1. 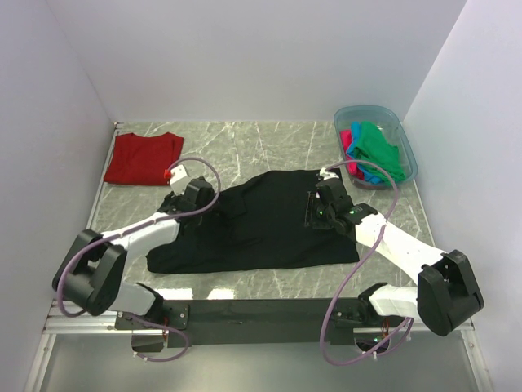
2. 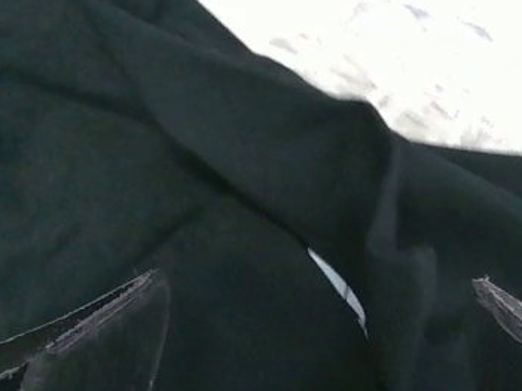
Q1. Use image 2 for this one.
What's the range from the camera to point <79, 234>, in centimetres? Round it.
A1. About 19 centimeters from the camera.

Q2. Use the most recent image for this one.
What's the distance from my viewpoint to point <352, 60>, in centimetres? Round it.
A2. Its depth is about 21 centimeters.

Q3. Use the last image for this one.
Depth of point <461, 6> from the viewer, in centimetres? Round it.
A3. The camera is 22 centimeters from point <461, 6>.

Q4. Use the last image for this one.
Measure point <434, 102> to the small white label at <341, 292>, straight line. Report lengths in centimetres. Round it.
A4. Around 8 centimeters.

